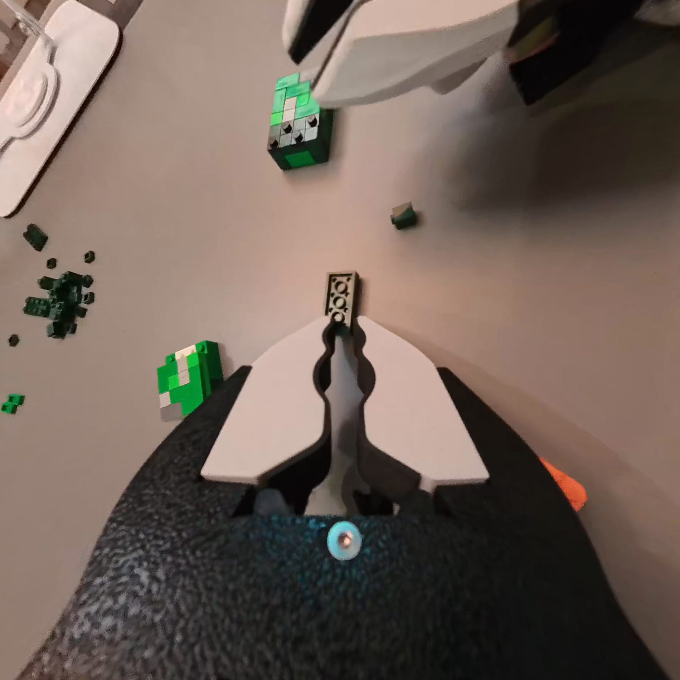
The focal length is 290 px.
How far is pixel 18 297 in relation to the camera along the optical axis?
26.9 cm

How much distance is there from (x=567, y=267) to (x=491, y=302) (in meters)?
0.032

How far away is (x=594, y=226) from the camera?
0.393ft

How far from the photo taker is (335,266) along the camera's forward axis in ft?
0.523

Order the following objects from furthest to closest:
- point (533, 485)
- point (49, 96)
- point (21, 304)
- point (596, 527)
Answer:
1. point (49, 96)
2. point (21, 304)
3. point (596, 527)
4. point (533, 485)

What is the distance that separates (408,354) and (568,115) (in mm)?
135

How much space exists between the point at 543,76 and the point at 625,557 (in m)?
0.173

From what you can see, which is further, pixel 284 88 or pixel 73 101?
pixel 73 101

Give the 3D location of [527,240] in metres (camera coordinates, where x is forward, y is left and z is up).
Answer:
(0.128, -0.083, 0.044)

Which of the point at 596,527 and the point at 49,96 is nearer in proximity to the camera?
the point at 596,527

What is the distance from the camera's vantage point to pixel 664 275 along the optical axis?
0.358ft

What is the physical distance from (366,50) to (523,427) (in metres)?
0.139

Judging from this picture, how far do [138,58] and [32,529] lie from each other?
0.399m

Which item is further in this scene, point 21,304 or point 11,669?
point 21,304

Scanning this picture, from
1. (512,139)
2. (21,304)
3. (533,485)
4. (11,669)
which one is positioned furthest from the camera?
(21,304)

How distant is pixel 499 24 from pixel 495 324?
9.5 centimetres

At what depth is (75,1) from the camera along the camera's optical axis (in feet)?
1.042

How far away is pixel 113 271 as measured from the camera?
226mm

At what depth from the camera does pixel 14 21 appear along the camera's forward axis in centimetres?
218.1

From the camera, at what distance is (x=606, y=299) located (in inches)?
4.50

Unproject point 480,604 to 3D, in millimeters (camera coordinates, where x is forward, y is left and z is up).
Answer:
(43, -21, -39)

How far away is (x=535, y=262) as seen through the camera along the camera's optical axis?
0.125m

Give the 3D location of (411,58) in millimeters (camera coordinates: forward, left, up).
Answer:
(79, -19, 77)
